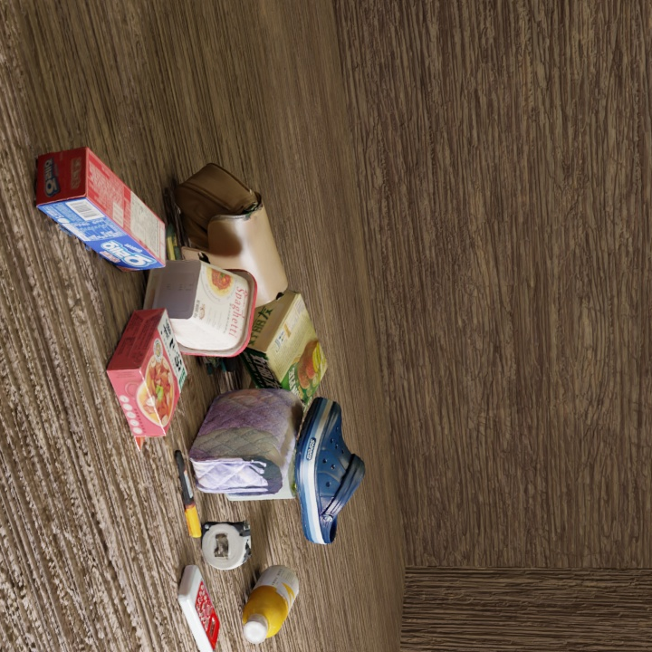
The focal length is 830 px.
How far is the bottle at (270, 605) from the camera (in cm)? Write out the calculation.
Opposite edges: (288, 567), (248, 641)
Physical size ≈ 13.6 cm
Apparent size = √((288 - 248)² + (641 - 567)²) = 84 px
Distance from the camera = focal length × physical size / apparent size = 830 × 13.6 / 84 = 134.4 cm
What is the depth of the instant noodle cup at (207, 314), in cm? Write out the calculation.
Opposite edges: (144, 306), (255, 306)
Physical size ≈ 14.0 cm
Apparent size = 255 - 144 = 111 px
Distance from the camera = focal length × physical size / apparent size = 830 × 14.0 / 111 = 104.7 cm
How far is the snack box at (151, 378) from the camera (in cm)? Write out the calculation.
Opposite edges: (129, 318), (168, 430)
Physical size ≈ 13.8 cm
Apparent size = √((168 - 129)² + (430 - 318)²) = 119 px
Distance from the camera = focal length × physical size / apparent size = 830 × 13.8 / 119 = 96.3 cm
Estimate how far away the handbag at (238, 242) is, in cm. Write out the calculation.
Opposite edges: (213, 163), (257, 305)
Physical size ≈ 20.7 cm
Apparent size = √((257 - 213)² + (305 - 163)²) = 149 px
Distance from the camera = focal length × physical size / apparent size = 830 × 20.7 / 149 = 115.3 cm
